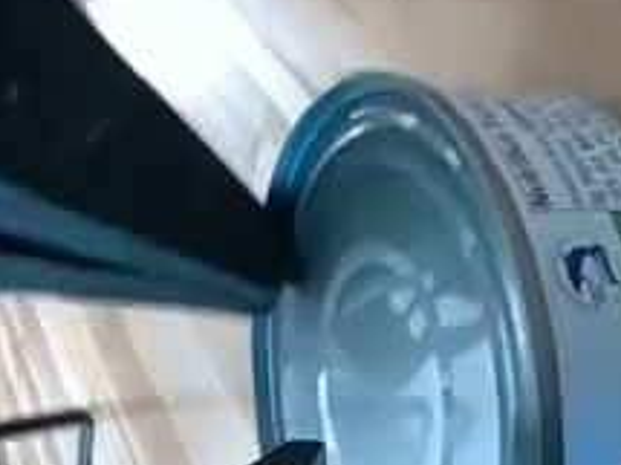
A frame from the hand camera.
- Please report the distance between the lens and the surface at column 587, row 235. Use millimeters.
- 94 millimeters
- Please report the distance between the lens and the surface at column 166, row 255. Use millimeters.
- 143 millimeters
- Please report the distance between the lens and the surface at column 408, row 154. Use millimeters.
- 109 millimeters
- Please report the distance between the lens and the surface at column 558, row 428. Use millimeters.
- 87 millimeters
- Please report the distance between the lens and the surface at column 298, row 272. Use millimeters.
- 142 millimeters
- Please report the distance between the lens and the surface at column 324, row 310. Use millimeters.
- 135 millimeters
